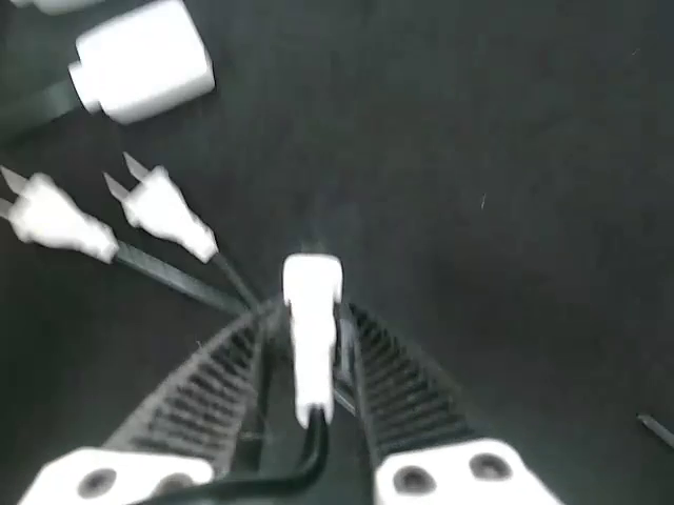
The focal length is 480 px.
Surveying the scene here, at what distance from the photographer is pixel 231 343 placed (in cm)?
11.1

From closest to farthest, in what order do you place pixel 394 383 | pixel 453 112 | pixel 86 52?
1. pixel 394 383
2. pixel 86 52
3. pixel 453 112

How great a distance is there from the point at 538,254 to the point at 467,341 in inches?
2.13

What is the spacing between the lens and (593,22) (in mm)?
233

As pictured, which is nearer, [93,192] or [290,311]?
[290,311]

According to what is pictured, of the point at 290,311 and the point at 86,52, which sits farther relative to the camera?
the point at 86,52

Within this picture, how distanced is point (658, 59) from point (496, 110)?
0.285 ft

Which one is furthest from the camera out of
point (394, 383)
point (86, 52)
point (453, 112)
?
point (453, 112)

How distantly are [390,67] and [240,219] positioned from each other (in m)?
0.101

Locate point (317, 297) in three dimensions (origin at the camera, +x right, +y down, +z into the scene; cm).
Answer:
(-0.4, 1.4, 12.6)

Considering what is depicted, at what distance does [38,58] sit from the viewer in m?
0.217

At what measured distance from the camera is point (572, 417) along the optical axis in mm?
227

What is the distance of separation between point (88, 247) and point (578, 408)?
0.239 metres

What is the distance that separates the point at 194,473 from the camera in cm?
7.6

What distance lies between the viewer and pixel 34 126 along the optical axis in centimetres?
21.6

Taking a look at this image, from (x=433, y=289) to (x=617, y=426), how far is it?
0.363 ft

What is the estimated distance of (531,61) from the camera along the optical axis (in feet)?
0.759

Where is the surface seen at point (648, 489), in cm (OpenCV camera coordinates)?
(15.3, 11.8, 22.9)

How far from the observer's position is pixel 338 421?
8.54 inches

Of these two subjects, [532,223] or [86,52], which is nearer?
[86,52]

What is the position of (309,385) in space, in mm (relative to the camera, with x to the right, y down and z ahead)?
(-5, 35, 119)

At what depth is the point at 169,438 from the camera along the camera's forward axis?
0.085 m

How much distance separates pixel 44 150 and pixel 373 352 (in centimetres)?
18.7
